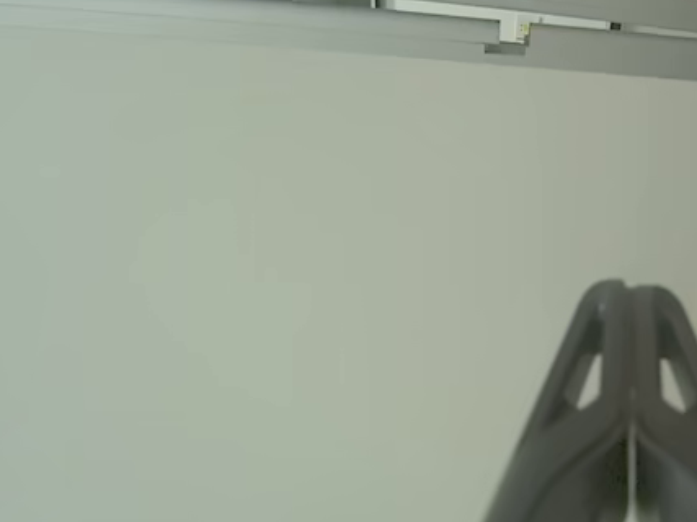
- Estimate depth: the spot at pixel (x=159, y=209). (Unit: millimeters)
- 872 mm
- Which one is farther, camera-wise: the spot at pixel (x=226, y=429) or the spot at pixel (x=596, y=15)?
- the spot at pixel (x=226, y=429)
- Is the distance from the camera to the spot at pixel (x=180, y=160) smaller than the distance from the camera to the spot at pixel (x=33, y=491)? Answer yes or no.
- yes
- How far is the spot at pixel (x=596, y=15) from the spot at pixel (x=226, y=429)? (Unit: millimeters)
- 646 mm
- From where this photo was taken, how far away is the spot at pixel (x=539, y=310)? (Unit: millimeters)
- 870 mm
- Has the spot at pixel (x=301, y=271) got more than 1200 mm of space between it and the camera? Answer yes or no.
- no
